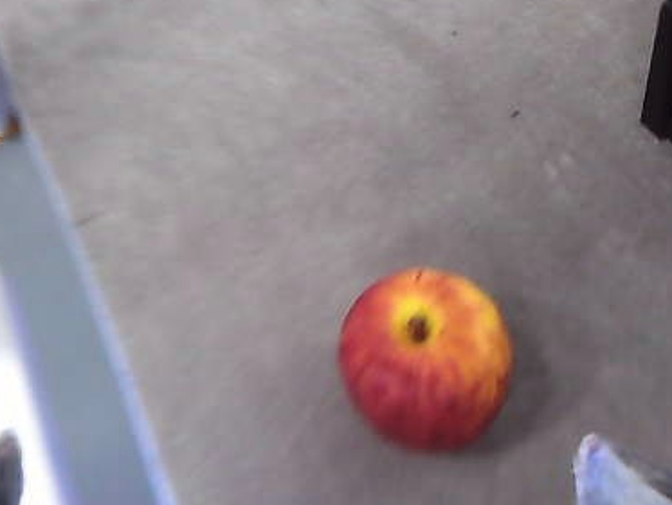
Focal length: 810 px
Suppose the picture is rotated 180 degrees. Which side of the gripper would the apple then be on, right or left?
left
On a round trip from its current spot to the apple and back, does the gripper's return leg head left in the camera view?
yes
